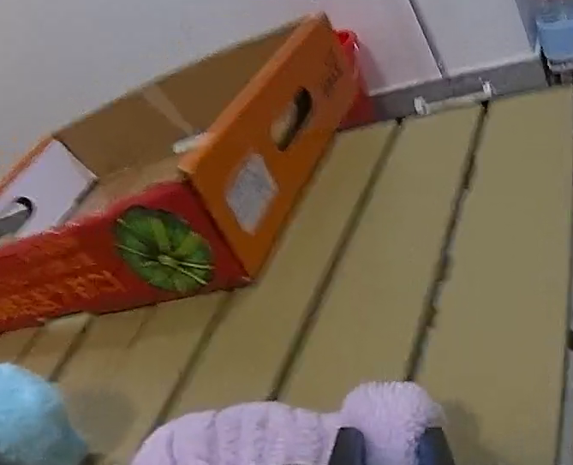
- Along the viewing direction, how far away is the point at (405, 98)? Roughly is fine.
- roughly 63 inches
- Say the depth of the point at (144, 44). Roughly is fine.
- roughly 71 inches
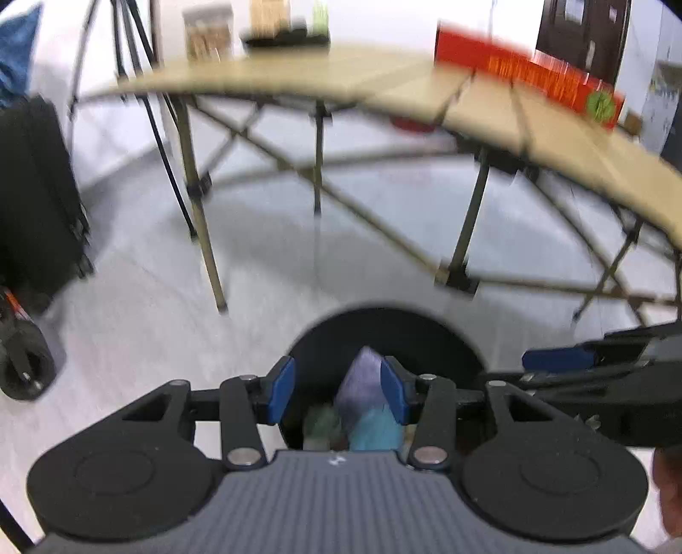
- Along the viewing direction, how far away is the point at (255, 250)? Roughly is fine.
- roughly 32 inches
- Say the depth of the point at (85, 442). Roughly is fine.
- roughly 2 inches
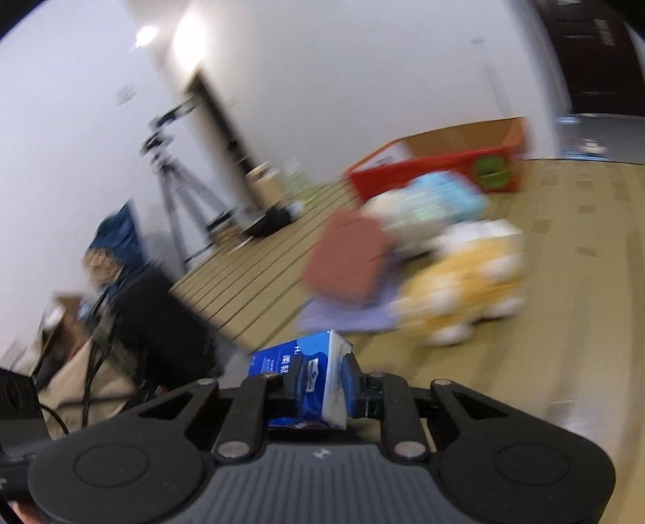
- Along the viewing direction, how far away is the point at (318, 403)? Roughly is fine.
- roughly 5 inches
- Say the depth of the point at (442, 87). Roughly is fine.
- roughly 50 inches
